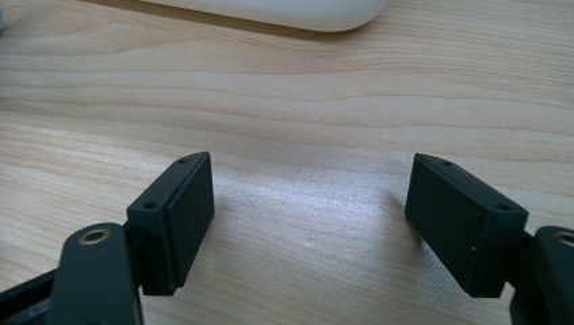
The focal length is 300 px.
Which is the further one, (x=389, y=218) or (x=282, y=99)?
(x=282, y=99)

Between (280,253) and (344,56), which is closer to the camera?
(280,253)

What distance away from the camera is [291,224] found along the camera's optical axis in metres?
0.101

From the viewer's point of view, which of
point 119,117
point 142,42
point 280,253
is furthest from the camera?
point 142,42

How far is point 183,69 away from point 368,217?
0.341 ft

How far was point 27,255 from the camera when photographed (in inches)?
3.79

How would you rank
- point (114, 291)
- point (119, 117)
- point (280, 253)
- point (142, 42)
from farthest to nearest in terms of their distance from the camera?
1. point (142, 42)
2. point (119, 117)
3. point (280, 253)
4. point (114, 291)

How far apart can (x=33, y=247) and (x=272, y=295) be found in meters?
0.082

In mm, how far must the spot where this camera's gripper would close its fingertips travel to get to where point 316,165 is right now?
6

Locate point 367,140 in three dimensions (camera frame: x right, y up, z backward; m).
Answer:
(0.032, 0.009, -0.117)

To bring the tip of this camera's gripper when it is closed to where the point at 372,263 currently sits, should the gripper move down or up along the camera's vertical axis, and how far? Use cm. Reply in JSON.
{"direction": "down", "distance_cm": 2.6}

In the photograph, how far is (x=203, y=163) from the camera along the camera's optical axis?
0.085m

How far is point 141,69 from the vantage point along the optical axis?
0.446 ft

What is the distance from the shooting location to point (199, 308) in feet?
0.290

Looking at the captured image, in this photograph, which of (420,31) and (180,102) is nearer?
(180,102)

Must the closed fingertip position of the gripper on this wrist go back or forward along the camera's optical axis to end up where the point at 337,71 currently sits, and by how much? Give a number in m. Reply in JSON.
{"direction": "forward", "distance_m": 0.023}

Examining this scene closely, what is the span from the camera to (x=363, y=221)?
101 millimetres

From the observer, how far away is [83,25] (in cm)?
15.1

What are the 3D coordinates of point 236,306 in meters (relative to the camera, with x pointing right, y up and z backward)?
(-0.015, -0.044, -0.089)

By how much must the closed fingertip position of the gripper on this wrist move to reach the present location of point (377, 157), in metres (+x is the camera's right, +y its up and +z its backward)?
(0.026, 0.008, -0.001)

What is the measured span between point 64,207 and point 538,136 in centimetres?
18.4

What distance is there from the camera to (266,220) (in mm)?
102

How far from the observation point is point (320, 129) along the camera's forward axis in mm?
120

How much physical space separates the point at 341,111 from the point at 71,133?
0.367 feet

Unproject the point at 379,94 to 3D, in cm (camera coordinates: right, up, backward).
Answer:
(4.1, 3.0, -12.9)

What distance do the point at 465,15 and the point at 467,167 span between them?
95 mm

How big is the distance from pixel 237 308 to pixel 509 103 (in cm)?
13.7
